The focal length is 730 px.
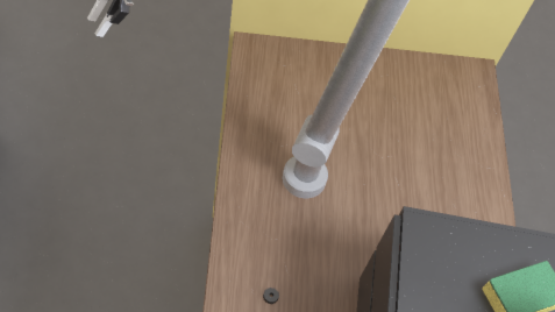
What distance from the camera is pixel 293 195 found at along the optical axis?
1.503 metres

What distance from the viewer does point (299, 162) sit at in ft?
4.747

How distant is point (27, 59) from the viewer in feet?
9.140

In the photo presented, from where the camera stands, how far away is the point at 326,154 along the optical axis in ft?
4.509

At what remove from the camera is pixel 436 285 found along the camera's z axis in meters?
1.127

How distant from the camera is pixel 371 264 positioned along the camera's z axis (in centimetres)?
131.3

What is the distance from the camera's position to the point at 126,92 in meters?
2.757

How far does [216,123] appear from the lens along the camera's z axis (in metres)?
2.727

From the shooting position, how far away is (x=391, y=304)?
3.647 ft
